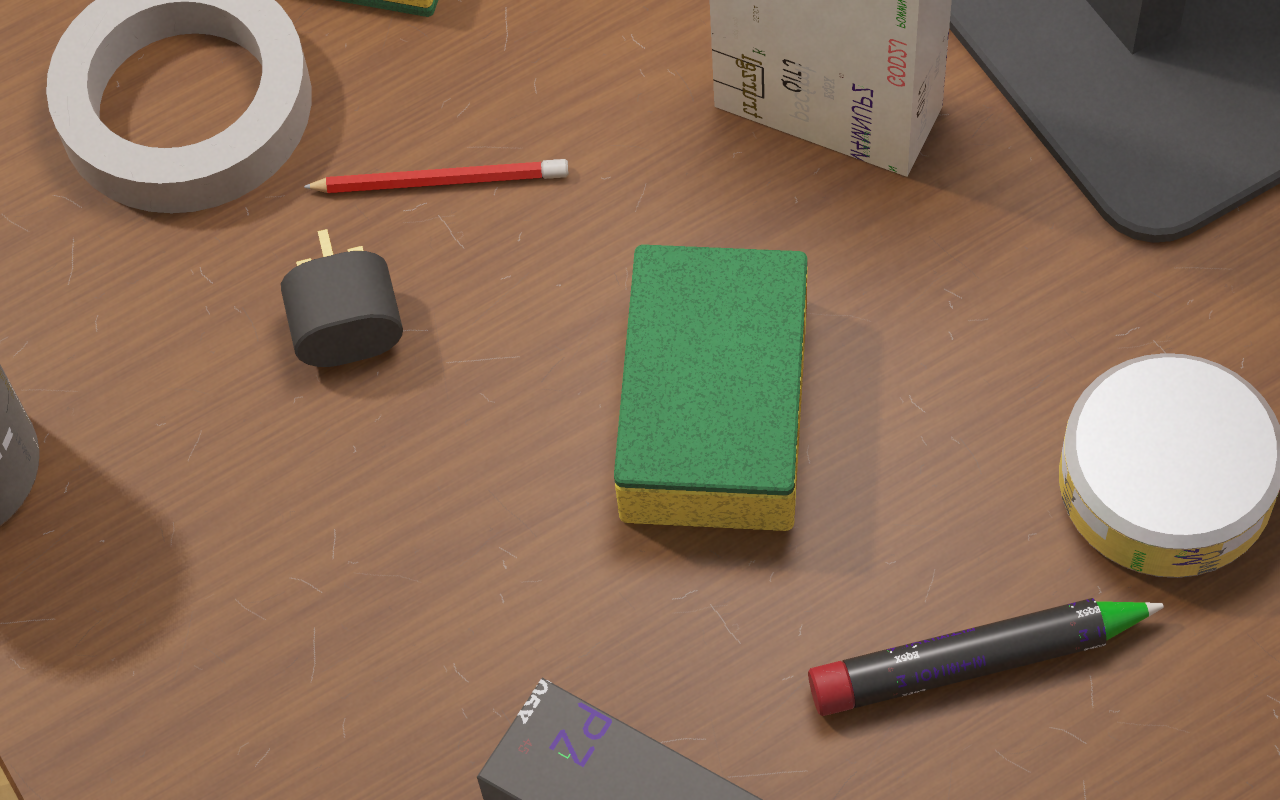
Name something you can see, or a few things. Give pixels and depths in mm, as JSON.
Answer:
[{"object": "pencil", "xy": [442, 176], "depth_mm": 1172}, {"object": "can", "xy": [1170, 465], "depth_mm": 1062}]

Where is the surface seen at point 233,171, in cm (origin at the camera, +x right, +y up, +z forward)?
(-17.2, 9.7, 116.4)

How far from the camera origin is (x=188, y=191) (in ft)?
3.822

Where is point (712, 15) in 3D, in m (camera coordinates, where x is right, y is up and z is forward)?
(0.030, 0.158, 1.130)

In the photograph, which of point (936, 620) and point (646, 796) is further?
point (936, 620)

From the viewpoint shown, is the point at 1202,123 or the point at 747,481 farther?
the point at 1202,123

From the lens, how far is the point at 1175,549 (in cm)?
105.0

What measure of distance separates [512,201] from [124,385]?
18.1cm

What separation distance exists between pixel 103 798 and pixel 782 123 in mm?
399

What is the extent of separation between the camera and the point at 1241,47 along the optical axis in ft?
3.870

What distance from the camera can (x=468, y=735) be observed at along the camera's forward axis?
1.062 meters

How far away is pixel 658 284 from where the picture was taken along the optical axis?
3.627ft

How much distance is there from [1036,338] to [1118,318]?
35 mm

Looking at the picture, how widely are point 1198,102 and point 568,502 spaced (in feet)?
1.050

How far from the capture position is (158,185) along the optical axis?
116.0cm

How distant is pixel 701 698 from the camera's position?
1064mm

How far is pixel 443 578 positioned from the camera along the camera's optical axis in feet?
3.586

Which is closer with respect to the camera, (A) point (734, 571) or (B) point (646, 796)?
(B) point (646, 796)
